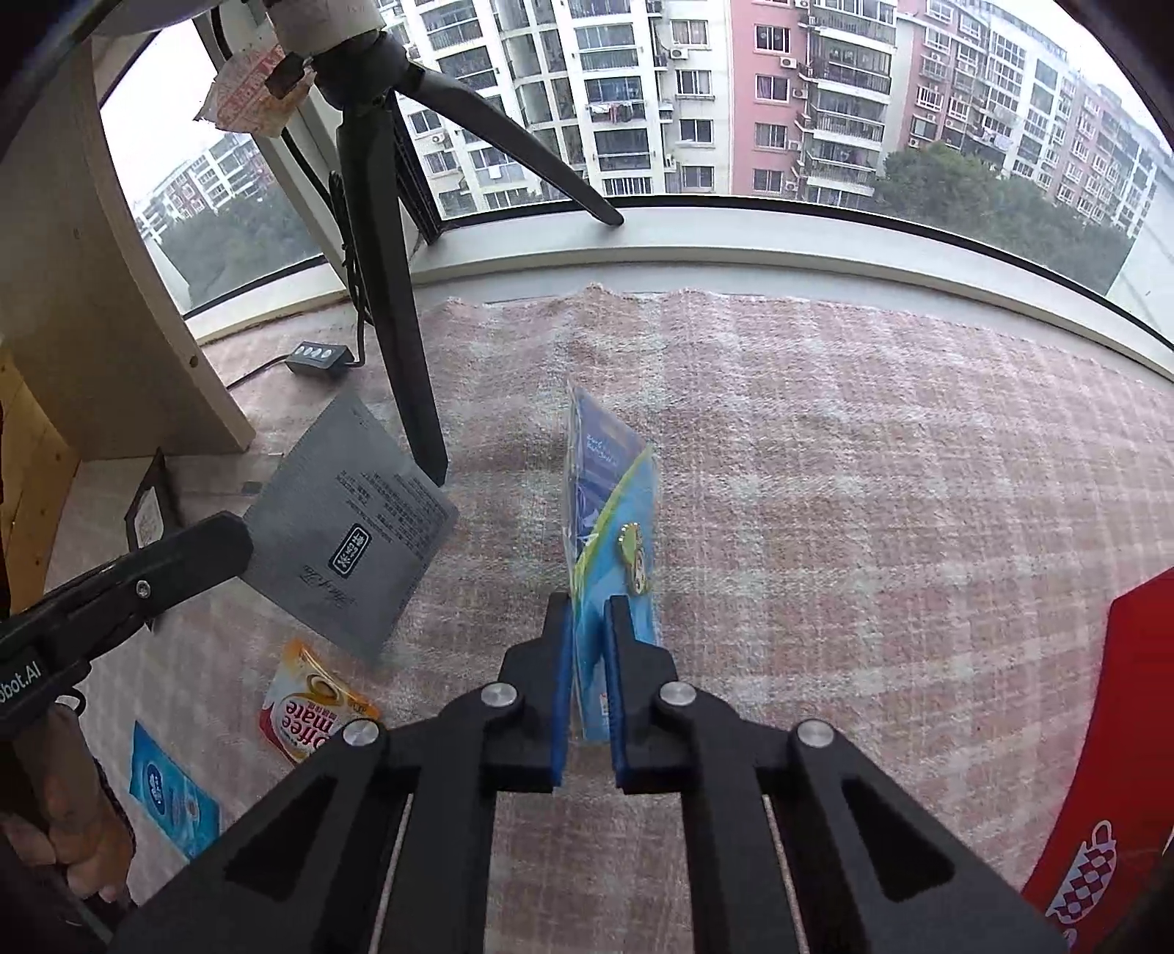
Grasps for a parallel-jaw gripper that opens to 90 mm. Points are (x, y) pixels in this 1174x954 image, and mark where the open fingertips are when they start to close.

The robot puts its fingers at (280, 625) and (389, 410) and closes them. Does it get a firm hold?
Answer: Yes

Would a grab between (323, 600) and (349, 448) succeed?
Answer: No

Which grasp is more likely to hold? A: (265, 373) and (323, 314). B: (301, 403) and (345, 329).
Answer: B

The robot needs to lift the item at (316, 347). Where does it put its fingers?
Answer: [[301, 388], [338, 339]]

